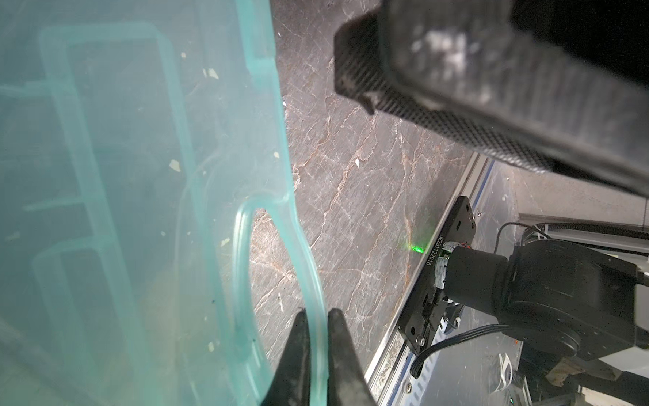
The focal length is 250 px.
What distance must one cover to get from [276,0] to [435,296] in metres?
0.314

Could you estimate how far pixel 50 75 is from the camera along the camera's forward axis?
3.51 inches

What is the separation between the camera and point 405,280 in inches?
10.80

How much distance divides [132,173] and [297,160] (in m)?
0.092

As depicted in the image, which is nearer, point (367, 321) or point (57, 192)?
point (57, 192)

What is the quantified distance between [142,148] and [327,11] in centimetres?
15.2

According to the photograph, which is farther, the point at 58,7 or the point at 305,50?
the point at 305,50

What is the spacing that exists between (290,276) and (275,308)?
0.070 ft

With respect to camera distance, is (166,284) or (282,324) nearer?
(166,284)

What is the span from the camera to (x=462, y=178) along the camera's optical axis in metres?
0.355

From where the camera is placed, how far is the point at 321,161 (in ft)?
0.598

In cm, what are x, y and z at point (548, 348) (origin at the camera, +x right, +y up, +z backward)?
(19.2, -11.7, -22.2)

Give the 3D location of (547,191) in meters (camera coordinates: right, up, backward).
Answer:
(0.435, 0.023, -0.487)

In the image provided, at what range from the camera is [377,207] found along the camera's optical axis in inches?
9.11

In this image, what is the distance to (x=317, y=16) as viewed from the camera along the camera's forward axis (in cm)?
16.8

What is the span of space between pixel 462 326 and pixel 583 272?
0.697 ft

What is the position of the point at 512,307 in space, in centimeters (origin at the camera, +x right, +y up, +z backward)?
(16.9, -8.8, -23.0)

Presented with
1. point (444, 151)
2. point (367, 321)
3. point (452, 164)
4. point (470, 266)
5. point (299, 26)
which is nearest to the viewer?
point (299, 26)

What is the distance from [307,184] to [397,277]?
0.500 feet

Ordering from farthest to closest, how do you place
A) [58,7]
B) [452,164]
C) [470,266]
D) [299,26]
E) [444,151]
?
[452,164], [444,151], [470,266], [299,26], [58,7]

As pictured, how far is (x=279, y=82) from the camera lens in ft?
0.503

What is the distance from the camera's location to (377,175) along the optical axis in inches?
8.95

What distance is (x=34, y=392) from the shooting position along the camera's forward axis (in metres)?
0.099
